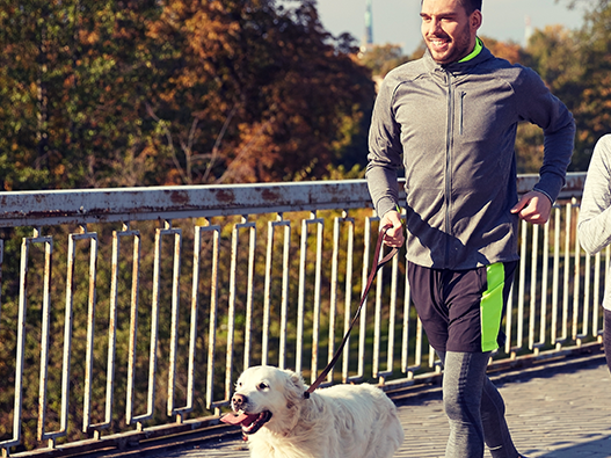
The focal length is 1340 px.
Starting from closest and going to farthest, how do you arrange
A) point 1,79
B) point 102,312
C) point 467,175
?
point 467,175 < point 102,312 < point 1,79

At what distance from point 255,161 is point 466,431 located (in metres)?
33.7

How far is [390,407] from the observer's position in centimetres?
552

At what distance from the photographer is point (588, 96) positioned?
72443mm

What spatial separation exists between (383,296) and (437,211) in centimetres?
658

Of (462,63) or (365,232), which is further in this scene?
(365,232)

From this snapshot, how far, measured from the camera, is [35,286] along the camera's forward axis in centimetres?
1153

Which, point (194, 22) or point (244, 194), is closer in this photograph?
point (244, 194)

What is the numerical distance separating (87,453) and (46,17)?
29.6 m

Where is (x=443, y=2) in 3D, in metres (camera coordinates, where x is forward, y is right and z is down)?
(4.65, 0.48, -0.78)

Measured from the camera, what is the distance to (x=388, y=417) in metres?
5.49

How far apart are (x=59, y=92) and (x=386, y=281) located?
1014 inches

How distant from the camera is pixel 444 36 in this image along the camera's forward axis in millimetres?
4641

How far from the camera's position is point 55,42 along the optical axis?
35486 mm

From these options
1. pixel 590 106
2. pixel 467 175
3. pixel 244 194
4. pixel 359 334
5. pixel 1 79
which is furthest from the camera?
pixel 590 106

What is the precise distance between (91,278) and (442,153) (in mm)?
2662

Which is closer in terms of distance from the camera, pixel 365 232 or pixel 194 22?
pixel 365 232

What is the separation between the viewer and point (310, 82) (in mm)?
40745

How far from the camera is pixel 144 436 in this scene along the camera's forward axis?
715cm

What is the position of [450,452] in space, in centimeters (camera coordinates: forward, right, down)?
(476, 52, 80)

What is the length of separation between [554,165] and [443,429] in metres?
3.06

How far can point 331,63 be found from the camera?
1660 inches

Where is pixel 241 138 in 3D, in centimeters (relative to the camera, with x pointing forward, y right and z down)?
(3979, -187, -266)
